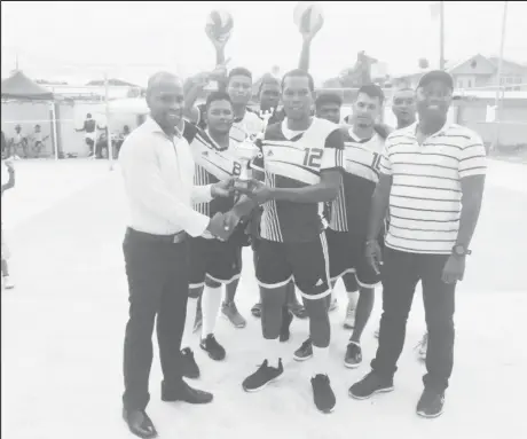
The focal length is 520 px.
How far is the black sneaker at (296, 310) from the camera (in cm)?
386.1
